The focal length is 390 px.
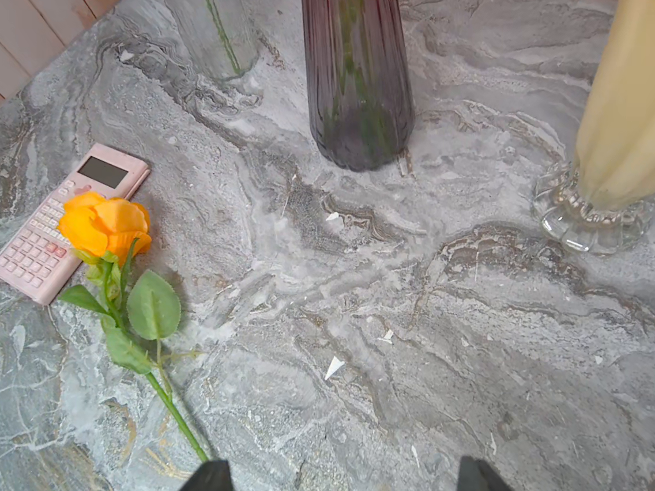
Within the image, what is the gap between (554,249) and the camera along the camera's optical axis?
321 millimetres

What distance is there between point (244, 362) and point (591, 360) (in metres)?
0.27

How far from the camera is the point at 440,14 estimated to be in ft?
1.58

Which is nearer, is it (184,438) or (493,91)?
(184,438)

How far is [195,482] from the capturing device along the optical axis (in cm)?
8.4

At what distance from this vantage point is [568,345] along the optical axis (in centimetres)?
28.5

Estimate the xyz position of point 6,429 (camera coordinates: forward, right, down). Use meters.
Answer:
(0.336, -0.270, 0.146)

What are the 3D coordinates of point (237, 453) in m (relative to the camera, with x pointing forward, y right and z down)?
(0.293, -0.068, 0.148)

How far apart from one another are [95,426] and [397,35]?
381 mm

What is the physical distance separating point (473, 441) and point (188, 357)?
0.779 feet

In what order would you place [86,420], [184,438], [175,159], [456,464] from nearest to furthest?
1. [456,464]
2. [184,438]
3. [86,420]
4. [175,159]

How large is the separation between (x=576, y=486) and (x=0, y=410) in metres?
0.46

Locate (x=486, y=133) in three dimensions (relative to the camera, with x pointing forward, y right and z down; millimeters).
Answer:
(388, 162, -106)

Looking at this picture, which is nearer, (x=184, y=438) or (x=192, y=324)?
(x=184, y=438)

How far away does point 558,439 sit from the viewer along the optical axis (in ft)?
0.85

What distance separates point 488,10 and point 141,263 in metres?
0.48

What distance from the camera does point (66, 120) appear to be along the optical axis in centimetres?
50.9

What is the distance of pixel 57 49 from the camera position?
2.161 ft

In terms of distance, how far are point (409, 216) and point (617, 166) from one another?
16.3 centimetres

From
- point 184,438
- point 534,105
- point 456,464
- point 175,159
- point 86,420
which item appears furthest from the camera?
point 175,159

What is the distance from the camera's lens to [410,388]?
291mm

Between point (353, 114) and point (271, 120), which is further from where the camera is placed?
point (271, 120)

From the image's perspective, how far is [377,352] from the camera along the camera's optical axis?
30.9cm
